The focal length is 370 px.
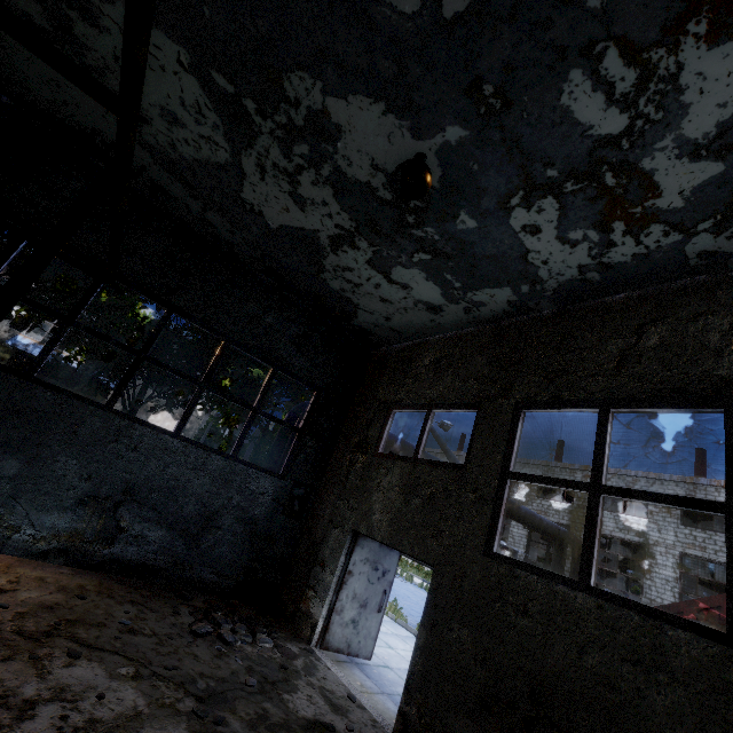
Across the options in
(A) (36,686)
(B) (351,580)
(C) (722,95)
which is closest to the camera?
(C) (722,95)

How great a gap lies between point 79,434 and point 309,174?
6.16m

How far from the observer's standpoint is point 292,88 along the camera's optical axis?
4602 millimetres

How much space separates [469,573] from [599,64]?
20.3 feet

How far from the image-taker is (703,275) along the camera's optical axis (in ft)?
16.2

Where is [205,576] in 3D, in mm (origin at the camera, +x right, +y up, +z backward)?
(-3372, -4404, -7680)

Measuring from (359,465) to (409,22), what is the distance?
7.64 m

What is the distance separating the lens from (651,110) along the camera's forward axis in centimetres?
356

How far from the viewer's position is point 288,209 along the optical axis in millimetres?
6633

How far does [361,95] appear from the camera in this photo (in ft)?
14.4

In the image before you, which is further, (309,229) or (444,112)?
(309,229)

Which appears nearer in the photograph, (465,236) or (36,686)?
(36,686)

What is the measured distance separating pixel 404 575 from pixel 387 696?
793 inches

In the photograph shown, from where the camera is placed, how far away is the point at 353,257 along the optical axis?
7.23 metres

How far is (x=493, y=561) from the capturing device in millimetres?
5195

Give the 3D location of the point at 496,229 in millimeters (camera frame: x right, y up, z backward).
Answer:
(1936, 2038, -5457)

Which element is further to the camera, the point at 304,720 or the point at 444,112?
the point at 304,720

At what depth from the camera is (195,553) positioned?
761cm

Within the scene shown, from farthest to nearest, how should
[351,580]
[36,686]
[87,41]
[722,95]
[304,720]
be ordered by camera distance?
[351,580], [87,41], [304,720], [36,686], [722,95]

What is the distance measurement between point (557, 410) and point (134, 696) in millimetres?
6398

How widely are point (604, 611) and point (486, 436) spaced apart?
2.78 metres

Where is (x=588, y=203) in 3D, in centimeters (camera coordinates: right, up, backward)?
(279, 205, -461)

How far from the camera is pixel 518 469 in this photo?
103ft
